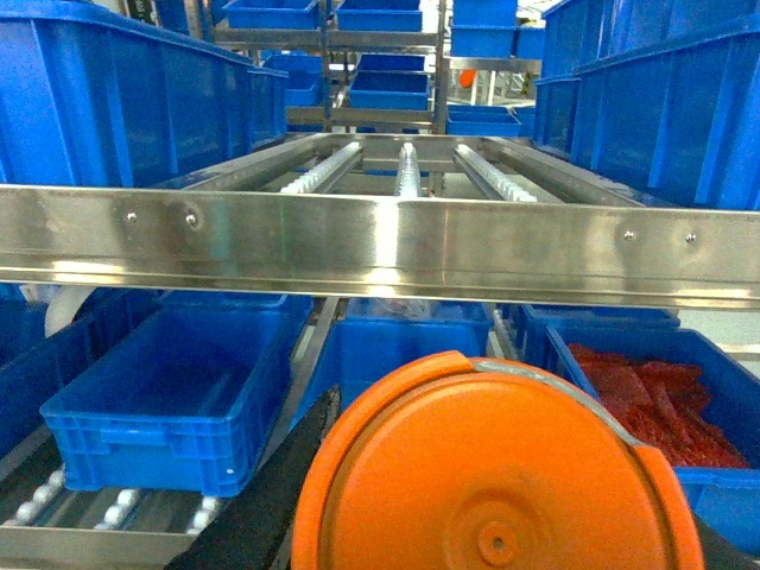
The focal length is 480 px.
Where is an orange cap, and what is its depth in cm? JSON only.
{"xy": [479, 463], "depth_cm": 6.4}
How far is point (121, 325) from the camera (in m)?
1.262
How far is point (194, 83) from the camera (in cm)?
62.3
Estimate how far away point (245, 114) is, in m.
0.838
